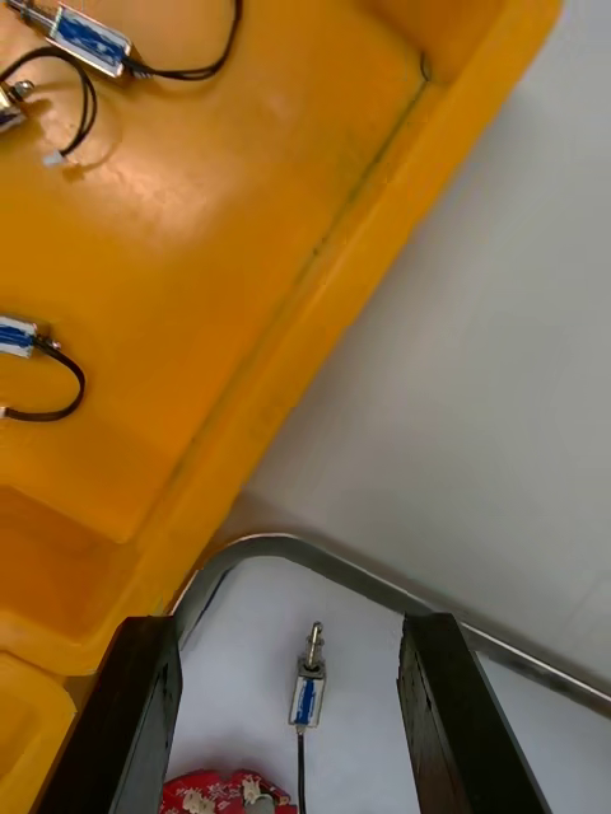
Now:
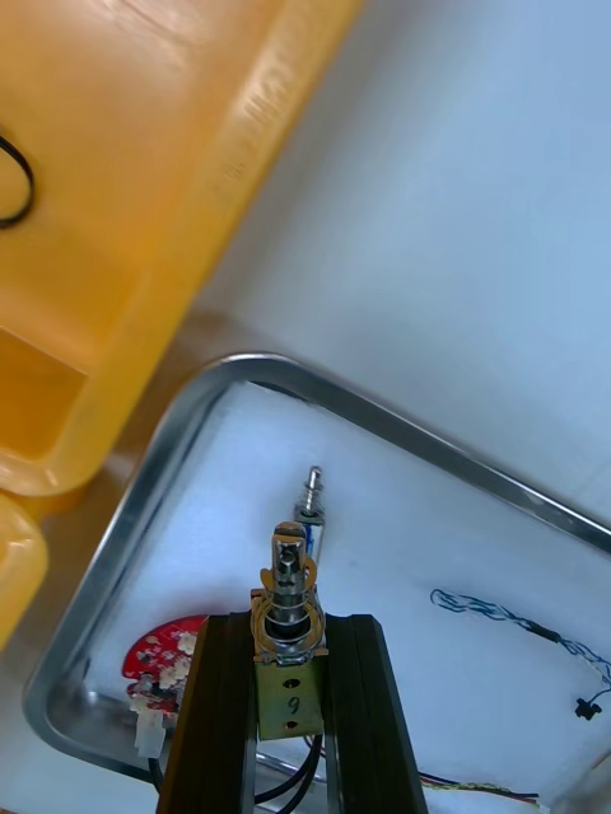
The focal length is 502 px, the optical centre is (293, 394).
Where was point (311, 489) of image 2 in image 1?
[313, 643]
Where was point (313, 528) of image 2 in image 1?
[316, 682]
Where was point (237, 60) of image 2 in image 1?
[260, 296]
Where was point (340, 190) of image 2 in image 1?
[342, 392]
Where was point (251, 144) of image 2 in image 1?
[279, 402]
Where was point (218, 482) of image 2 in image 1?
[228, 638]
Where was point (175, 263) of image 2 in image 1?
[213, 488]
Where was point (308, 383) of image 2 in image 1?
[315, 560]
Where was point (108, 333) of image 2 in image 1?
[137, 506]
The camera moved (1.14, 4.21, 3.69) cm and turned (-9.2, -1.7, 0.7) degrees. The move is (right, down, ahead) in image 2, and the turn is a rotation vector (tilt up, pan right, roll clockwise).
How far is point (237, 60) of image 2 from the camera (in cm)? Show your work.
Same point in image 1: (260, 296)
Lens distortion: small
Without the rotation = (260, 296) rotated by (9.2, 1.7, -0.7) degrees = (272, 209)
Shift in y = 209 - 60 = 149 px
Pixels from centre = 209 - 394 = -185 px
Depth = (focal length * move down - pixels from centre * move ahead) / shift = (502 * 4.21 - (-185) * 3.69) / 149 = (2113.42 - (-682.65)) / 149 = 2796.07 / 149 = 18.8 cm
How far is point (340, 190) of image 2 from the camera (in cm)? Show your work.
Same point in image 1: (342, 392)
Lens distortion: small
Without the rotation = (342, 392) rotated by (9.2, 1.7, -0.7) degrees = (357, 310)
Shift in y = 310 - 190 = 120 px
Pixels from centre = 310 - 394 = -84 px
Depth = (focal length * move down - pixels from centre * move ahead) / shift = (502 * 4.21 - (-84) * 3.69) / 120 = (2113.42 - (-309.96)) / 120 = 2423.38 / 120 = 20.2 cm
